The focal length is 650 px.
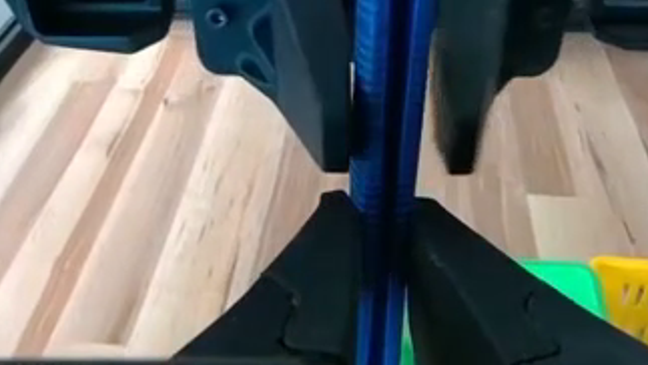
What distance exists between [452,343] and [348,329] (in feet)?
0.06

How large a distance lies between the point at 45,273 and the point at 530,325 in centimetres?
38.1

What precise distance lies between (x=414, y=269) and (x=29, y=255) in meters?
0.37

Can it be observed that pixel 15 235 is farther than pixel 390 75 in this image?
Yes

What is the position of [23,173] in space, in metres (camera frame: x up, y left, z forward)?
(0.007, 0.213, 0.459)

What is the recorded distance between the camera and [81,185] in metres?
0.45

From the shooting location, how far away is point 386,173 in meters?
0.10

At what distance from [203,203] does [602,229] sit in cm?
25.5

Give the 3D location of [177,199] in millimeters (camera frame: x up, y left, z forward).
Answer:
(-11, 98, 437)

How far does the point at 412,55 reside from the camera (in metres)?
0.09

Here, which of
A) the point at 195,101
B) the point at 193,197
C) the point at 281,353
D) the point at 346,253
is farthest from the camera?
the point at 195,101

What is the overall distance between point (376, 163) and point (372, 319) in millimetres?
25

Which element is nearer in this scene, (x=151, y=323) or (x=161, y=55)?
(x=151, y=323)

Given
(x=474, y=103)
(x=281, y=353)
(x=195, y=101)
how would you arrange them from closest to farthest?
(x=281, y=353) < (x=474, y=103) < (x=195, y=101)

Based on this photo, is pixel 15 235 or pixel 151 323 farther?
pixel 15 235

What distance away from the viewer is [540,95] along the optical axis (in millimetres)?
510

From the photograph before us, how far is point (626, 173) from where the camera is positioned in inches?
17.46

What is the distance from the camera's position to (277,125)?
49.1 centimetres

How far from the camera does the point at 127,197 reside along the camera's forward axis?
17.33 inches

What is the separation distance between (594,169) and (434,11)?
1.296 feet

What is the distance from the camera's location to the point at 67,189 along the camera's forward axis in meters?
0.45

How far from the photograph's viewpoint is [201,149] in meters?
0.47

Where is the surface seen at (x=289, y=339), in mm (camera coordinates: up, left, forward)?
(-15, 3, 64)
